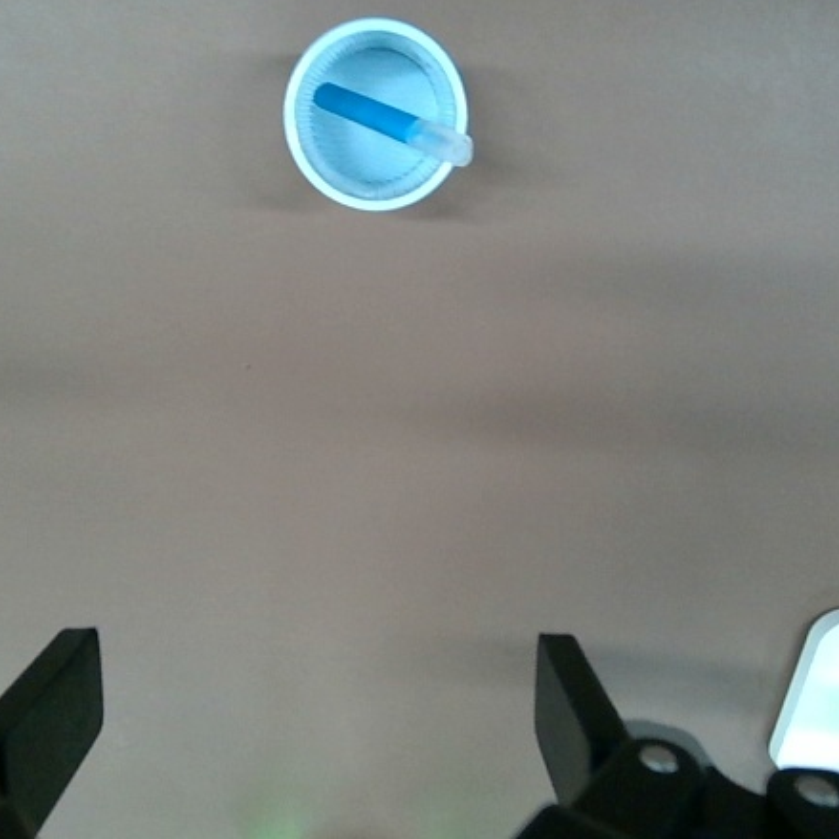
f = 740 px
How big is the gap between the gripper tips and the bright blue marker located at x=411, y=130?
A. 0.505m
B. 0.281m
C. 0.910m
B

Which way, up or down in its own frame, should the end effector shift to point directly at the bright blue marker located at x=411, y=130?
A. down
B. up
B

